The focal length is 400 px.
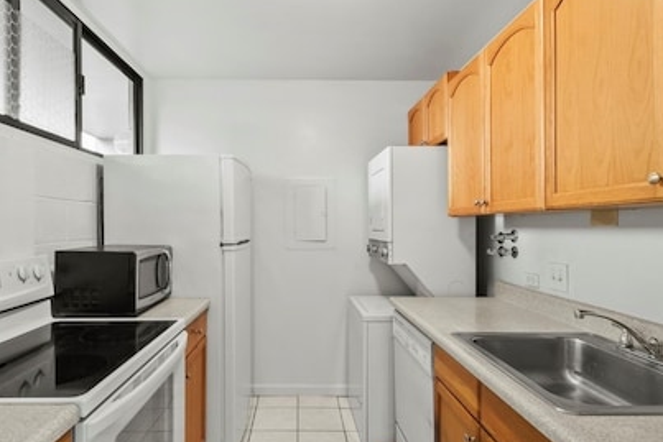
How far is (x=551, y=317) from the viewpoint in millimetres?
1905

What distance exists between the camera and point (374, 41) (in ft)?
8.16

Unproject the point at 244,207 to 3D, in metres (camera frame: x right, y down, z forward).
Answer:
(-0.57, -0.08, 2.53)

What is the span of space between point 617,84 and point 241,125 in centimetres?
239

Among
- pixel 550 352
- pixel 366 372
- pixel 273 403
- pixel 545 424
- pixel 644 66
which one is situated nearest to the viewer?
pixel 545 424

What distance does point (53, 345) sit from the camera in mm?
1292

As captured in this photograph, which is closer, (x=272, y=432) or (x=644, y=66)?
(x=644, y=66)

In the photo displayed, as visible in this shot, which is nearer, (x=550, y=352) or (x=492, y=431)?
(x=492, y=431)

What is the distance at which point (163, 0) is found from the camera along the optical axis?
197 centimetres

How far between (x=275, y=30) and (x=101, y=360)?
1.95 m

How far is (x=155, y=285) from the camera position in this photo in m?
1.95

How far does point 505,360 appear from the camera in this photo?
159cm

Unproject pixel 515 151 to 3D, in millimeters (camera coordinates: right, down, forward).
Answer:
(736, -278, 1694)

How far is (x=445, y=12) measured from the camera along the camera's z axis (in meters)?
2.18

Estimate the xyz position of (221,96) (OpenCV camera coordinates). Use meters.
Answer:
(-0.85, -0.94, 3.00)

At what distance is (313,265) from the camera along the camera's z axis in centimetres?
304

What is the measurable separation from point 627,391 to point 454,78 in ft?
5.40

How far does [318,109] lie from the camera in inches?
121

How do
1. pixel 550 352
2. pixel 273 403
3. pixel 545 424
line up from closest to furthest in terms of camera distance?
1. pixel 545 424
2. pixel 550 352
3. pixel 273 403

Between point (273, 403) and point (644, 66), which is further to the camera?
point (273, 403)

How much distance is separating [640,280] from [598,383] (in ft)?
1.30

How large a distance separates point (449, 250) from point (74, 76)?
235cm

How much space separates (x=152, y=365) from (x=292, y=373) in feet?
6.14
